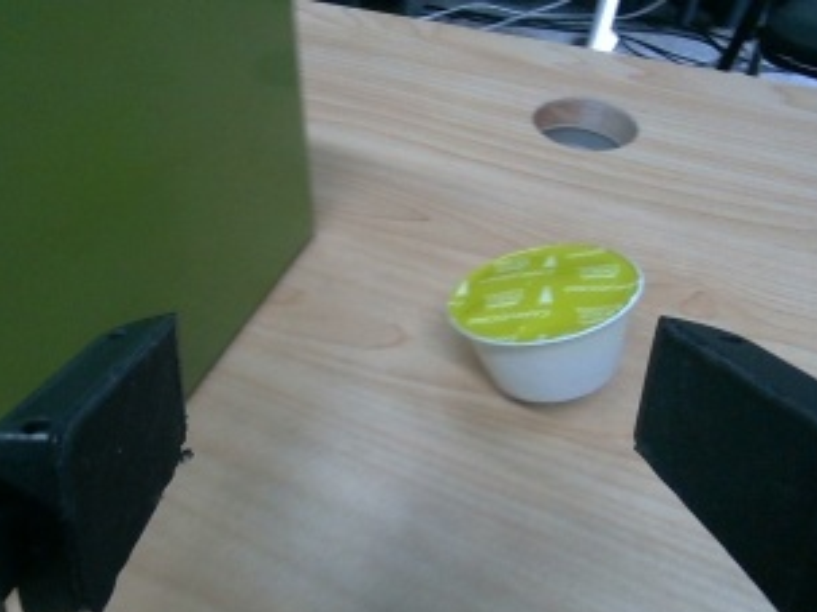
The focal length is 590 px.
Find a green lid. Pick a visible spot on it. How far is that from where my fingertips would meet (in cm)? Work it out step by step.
Where the fingertips would meet: at (398, 357), depth ≈ 11.2 cm
Green lid: at (540, 295), depth ≈ 16.5 cm
Ahead = object depth - fingertip depth = 16.5 - 11.2 = 5.3 cm
Right of the fingertips ≈ 4.4 cm
Down from the fingertips ≈ -1.4 cm
Distance = sqrt(ahead^2 + right^2 + down^2) = sqrt(5.3^2 + 4.4^2 + (-1.4)^2) = 7.0 cm
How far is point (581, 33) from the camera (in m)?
1.700
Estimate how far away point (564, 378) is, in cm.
16.0
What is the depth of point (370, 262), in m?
0.228
